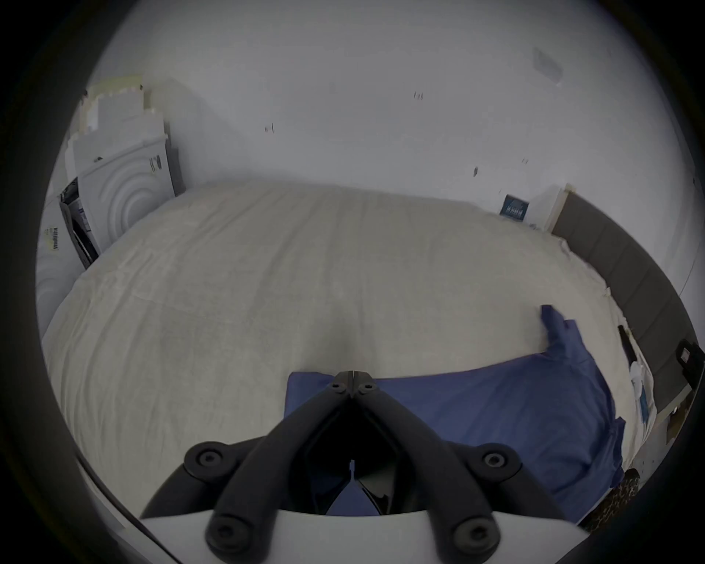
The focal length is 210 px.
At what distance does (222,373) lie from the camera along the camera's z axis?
0.221 m

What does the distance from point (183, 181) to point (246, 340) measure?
1.281 metres

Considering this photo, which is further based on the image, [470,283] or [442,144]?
[442,144]

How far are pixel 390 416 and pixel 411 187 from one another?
3.260 ft

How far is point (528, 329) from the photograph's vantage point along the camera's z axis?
1.039 feet

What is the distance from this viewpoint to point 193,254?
391mm

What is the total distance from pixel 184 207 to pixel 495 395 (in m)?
1.051

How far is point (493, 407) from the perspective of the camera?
0.673ft

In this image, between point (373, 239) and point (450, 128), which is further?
point (450, 128)

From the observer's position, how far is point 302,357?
0.256 meters

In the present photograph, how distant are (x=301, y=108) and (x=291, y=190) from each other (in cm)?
39.6

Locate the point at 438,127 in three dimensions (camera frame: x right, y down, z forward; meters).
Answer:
(0.368, -0.670, 0.690)

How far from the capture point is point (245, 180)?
0.856 m

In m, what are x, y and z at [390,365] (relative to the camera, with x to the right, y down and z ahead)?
(0.049, 0.110, 0.260)

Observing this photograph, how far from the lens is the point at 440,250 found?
487 mm

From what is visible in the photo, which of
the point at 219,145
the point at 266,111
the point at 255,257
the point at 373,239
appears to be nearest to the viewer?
the point at 255,257

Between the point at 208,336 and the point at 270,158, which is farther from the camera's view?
the point at 270,158

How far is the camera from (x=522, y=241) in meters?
0.630

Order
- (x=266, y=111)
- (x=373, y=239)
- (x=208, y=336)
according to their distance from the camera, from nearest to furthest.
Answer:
(x=208, y=336) < (x=373, y=239) < (x=266, y=111)

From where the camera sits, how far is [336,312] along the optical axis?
12.44 inches

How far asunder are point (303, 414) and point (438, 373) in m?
0.240

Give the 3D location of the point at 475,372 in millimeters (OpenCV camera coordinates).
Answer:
(175, 130, 248)

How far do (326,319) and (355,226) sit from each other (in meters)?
0.315
